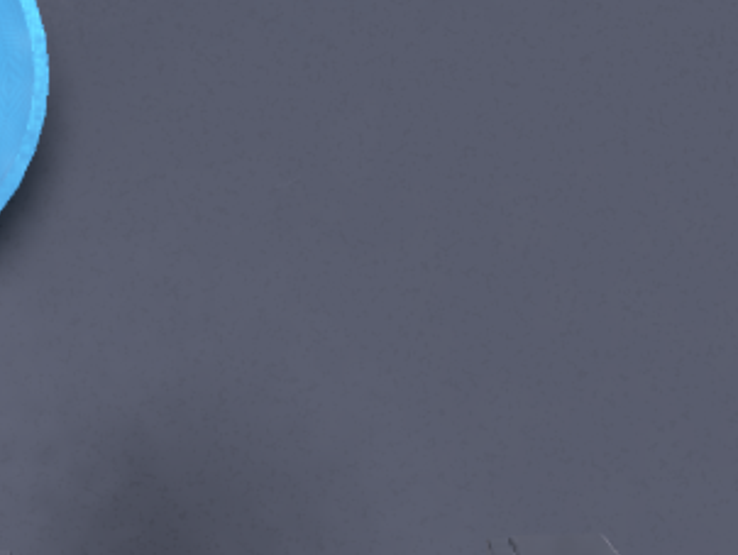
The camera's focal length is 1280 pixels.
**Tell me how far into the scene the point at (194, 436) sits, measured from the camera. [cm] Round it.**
Roughly 27 cm from the viewpoint.

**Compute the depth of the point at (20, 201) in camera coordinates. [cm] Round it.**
I'd estimate 27 cm.

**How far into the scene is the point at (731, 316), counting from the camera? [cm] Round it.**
It's 30 cm away.

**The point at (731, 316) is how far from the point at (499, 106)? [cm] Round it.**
That's roughly 7 cm.

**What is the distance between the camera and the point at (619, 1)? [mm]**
That's 310 mm.

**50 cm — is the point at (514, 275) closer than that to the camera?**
yes

